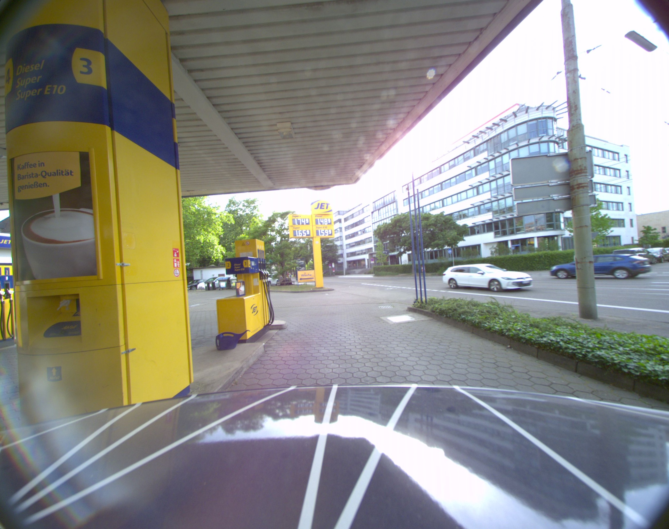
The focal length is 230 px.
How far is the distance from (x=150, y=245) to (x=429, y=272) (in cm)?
3899

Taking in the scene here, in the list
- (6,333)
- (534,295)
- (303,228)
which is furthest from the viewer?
(303,228)

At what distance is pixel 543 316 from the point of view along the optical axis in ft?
23.9

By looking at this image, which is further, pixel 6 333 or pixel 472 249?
pixel 472 249

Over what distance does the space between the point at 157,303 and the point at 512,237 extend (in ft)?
134

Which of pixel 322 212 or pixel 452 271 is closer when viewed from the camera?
pixel 452 271

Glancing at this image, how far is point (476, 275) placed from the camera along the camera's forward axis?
1349 cm

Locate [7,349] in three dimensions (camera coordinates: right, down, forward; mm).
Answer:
(-2481, 619, 1774)

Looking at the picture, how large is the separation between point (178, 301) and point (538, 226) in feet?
134

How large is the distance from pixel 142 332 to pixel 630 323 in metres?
10.5

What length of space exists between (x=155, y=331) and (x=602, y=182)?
64.1m

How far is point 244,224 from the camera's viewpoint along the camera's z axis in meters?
56.7

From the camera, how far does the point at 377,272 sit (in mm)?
43237

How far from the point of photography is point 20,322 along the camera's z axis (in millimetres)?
1744

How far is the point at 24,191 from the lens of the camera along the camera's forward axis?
174 cm

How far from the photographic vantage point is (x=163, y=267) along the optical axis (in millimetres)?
2506

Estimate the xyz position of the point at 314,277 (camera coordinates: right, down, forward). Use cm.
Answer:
(-218, 106, 2372)

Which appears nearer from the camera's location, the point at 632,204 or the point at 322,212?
the point at 322,212

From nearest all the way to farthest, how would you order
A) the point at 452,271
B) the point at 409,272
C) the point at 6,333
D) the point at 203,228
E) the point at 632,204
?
the point at 6,333 < the point at 452,271 < the point at 203,228 < the point at 409,272 < the point at 632,204

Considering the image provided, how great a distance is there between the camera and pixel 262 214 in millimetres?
60694

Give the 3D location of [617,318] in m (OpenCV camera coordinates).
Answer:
(8.09, 1.48, 6.75)

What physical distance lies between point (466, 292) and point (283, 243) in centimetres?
1743

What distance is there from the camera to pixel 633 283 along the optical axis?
1243 cm
